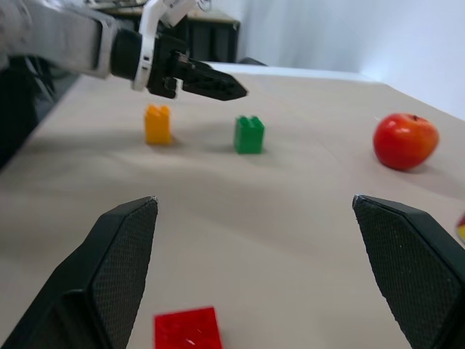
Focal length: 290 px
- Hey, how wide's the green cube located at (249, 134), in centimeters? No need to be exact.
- Width-wise, the green cube located at (249, 134) comes in at 4 centimeters.
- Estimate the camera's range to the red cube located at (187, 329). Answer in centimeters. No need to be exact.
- The z-distance from the camera to the red cube located at (187, 329) is 14 centimeters.
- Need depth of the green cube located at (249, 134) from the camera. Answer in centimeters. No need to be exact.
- Relative to the camera, the green cube located at (249, 134) sits at a depth of 35 centimeters.
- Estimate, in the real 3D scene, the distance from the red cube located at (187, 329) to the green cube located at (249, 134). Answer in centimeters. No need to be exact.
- The estimated distance from the green cube located at (249, 134) to the red cube located at (187, 329) is 25 centimeters.
